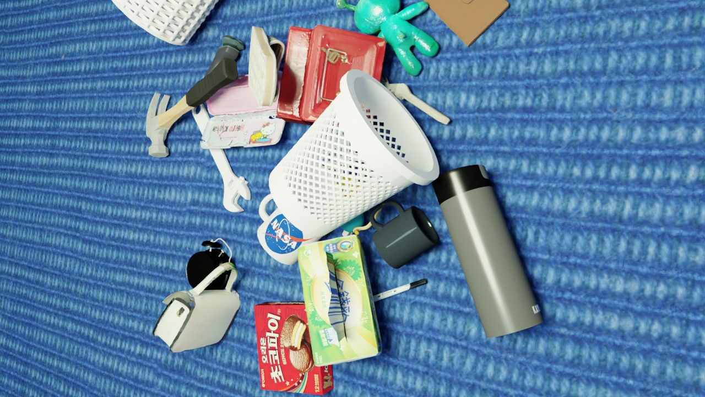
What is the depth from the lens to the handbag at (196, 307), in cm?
94.9
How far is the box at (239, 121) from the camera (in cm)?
99.7
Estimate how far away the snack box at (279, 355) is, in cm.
90.5
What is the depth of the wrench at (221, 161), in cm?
104.7
